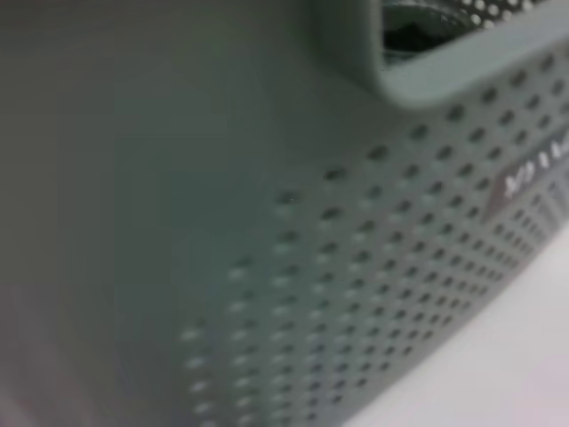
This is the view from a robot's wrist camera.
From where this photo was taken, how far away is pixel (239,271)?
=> about 9.8cm
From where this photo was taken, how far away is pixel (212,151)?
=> about 7.5cm
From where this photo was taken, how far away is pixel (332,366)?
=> about 15.3cm
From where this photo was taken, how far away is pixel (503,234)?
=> about 17.6cm
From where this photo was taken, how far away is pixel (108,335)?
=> about 8.7cm
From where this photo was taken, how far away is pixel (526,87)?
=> about 12.0cm
